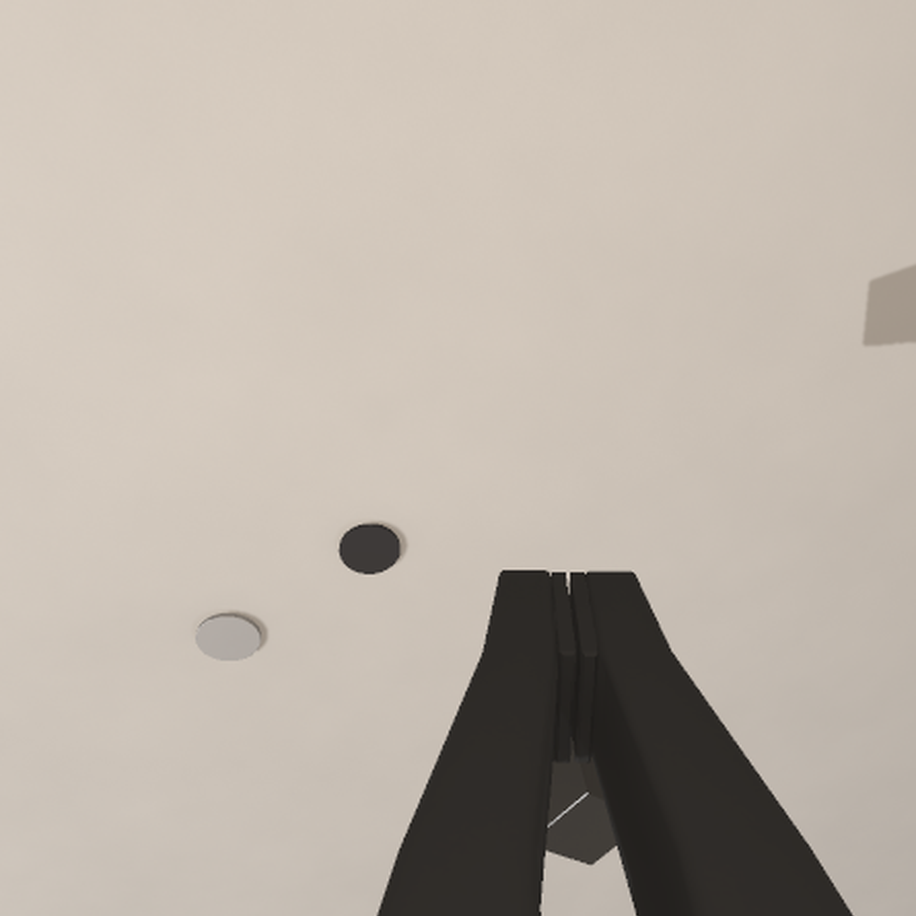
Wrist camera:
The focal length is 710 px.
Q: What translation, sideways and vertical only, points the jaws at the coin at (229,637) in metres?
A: left: 0.105 metres and down: 0.072 metres
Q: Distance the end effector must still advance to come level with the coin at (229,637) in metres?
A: 0.096 metres
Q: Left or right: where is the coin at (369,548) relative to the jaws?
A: left
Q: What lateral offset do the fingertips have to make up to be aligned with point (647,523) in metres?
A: right: 0.037 metres
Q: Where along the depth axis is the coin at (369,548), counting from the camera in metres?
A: 0.231 metres
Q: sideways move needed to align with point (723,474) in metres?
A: right: 0.062 metres
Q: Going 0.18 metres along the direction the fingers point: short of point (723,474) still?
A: no
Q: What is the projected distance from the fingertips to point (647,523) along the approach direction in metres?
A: 0.116 metres
